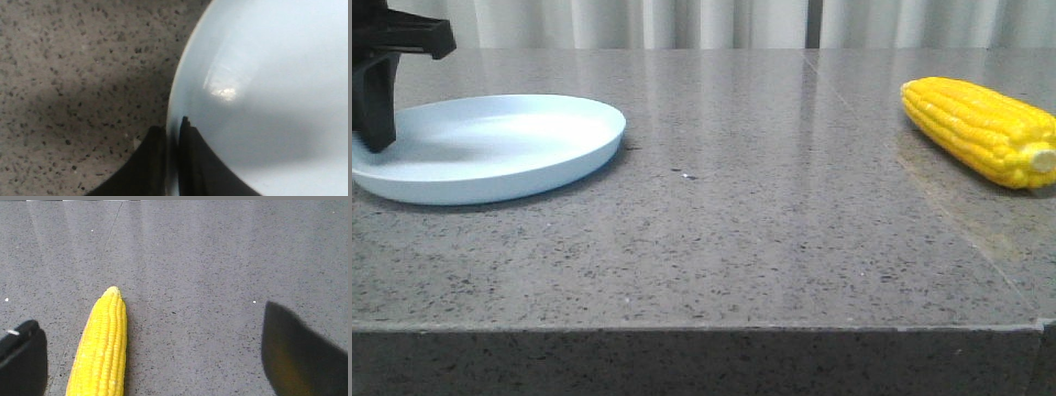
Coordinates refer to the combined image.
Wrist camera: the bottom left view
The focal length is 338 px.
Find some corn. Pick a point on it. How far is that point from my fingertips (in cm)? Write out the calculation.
Where the fingertips would meet: pixel (158, 342), depth ≈ 11.7 cm
Corn: pixel (99, 363), depth ≈ 31.3 cm
Ahead = object depth - fingertip depth = 31.3 - 11.7 = 19.6 cm
Right of the fingertips ≈ -4.9 cm
Down from the fingertips ≈ 7.4 cm
Distance = √(ahead² + right² + down²) = √(19.6² + (-4.9)² + 7.4²) = 21.5 cm
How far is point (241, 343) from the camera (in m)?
0.39
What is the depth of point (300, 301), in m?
0.44
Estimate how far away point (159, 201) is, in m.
0.75
